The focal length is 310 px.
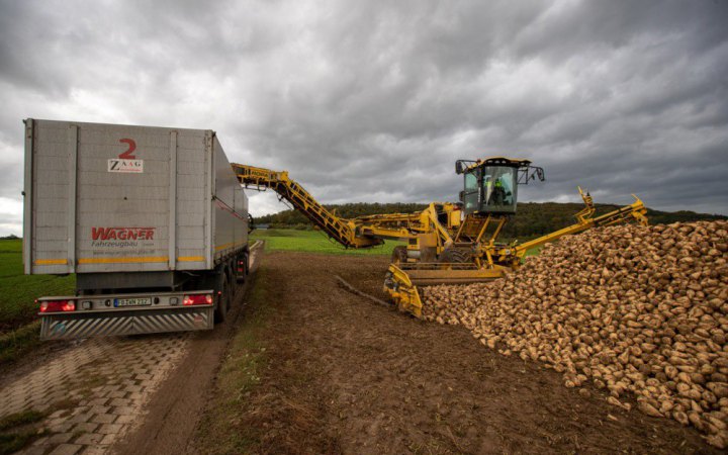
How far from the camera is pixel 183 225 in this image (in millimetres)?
5277

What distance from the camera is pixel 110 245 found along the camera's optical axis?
4980mm

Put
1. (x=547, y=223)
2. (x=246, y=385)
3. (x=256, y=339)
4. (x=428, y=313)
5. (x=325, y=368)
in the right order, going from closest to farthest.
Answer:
(x=246, y=385)
(x=325, y=368)
(x=256, y=339)
(x=428, y=313)
(x=547, y=223)

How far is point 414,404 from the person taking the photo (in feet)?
12.1

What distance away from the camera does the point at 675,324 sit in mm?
4180

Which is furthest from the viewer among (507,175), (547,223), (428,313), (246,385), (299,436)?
(547,223)

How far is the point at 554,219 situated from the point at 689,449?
21526 mm

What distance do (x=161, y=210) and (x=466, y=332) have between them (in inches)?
241

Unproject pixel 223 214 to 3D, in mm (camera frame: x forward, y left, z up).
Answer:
(6590, 2987, 270)

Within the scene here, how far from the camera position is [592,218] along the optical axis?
9.66 m

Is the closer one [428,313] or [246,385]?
[246,385]

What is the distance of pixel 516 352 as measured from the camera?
5.19 m

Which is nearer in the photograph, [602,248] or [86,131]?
[86,131]

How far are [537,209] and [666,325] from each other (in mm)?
37919

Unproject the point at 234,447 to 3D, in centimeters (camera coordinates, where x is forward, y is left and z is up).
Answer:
(288, 121, -205)

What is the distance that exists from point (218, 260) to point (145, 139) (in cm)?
243

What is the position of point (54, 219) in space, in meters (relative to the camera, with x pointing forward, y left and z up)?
(4.77, 4.79, 0.12)

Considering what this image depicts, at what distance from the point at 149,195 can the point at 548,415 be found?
645cm

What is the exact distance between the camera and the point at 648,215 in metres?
9.66

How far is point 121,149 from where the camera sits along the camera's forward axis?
5023mm

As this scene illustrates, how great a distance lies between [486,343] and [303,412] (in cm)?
357

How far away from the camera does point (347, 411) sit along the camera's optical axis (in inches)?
142
